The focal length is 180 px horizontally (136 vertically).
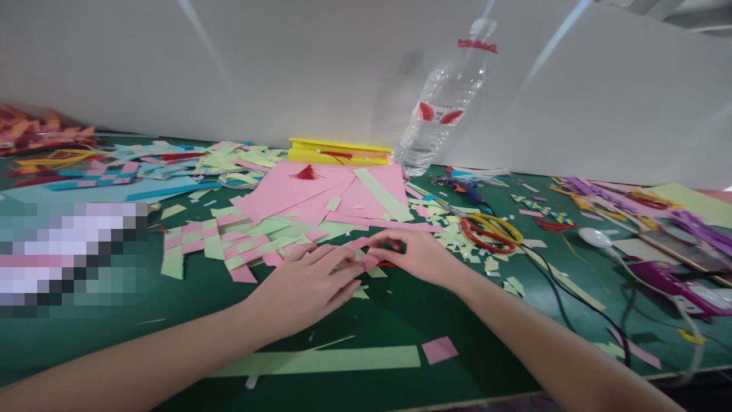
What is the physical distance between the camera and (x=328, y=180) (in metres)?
0.392

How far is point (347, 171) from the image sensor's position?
0.431 m

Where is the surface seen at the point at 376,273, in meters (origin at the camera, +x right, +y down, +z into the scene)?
(0.017, 0.122, 0.248)

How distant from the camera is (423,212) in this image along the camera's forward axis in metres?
0.365

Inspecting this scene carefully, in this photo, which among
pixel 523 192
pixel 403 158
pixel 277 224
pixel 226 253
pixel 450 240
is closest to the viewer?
pixel 226 253

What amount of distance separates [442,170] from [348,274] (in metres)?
0.487

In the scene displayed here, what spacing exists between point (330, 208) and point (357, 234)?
84 mm

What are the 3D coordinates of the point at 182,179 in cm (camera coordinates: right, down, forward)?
(-34.5, -6.7, 34.0)

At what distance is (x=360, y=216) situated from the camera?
0.328 meters

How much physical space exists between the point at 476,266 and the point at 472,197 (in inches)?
8.40

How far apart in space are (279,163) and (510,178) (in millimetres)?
662

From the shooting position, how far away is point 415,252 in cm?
21.2

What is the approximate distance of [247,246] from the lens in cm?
24.5

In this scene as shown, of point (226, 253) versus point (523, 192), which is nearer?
point (226, 253)

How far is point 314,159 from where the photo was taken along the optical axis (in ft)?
1.471

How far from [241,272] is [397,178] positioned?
36.7 cm

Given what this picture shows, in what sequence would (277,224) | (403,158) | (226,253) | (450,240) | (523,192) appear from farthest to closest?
(523,192) → (403,158) → (450,240) → (277,224) → (226,253)

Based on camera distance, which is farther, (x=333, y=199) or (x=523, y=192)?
(x=523, y=192)

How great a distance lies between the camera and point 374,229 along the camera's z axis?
0.310 metres

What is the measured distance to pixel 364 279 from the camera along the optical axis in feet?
0.790

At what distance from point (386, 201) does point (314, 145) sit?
0.872ft

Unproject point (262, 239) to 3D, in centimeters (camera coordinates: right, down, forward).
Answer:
(-14.6, 6.2, 25.9)

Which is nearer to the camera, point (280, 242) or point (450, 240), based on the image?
point (280, 242)
